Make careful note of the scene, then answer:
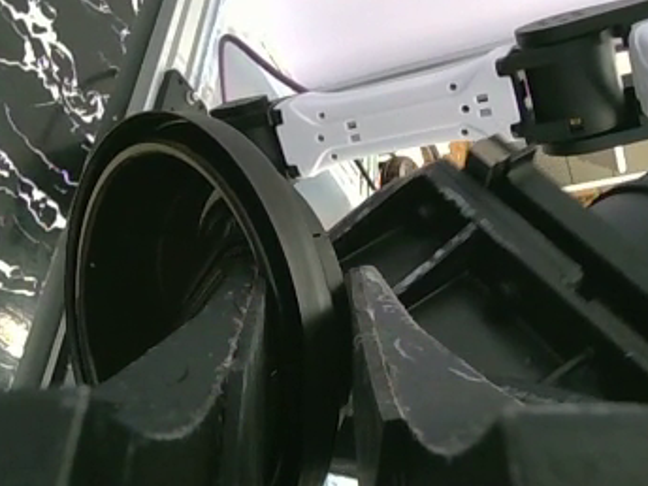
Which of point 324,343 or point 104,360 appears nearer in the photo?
point 324,343

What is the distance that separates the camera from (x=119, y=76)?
655mm

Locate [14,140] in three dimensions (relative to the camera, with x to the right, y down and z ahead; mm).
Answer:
(-224, -74, 525)

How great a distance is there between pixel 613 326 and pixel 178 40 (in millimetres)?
664

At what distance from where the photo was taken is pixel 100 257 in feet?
0.597

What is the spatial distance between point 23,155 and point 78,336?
392mm

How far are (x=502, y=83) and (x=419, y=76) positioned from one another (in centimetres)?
6.6

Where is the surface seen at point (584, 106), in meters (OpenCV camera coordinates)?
(0.176, -0.092, 0.487)

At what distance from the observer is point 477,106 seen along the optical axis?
52.3 centimetres

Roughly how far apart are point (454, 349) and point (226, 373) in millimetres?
97

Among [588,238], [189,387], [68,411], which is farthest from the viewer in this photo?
[588,238]

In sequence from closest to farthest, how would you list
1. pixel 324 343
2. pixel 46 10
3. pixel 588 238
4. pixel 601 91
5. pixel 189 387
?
pixel 189 387 < pixel 324 343 < pixel 588 238 < pixel 601 91 < pixel 46 10

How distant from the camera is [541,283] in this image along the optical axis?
6.66 inches

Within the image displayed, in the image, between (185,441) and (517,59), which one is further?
(517,59)

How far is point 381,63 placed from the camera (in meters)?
1.014

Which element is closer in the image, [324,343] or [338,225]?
[324,343]

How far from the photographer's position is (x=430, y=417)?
7.1 centimetres

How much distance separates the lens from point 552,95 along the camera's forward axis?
0.494m

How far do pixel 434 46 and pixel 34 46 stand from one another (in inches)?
22.85

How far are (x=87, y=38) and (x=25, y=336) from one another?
0.263 metres

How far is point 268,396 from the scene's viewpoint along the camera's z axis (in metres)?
0.130

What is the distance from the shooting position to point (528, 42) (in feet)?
1.596

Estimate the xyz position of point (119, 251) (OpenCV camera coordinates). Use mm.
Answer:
(-51, 2, 184)
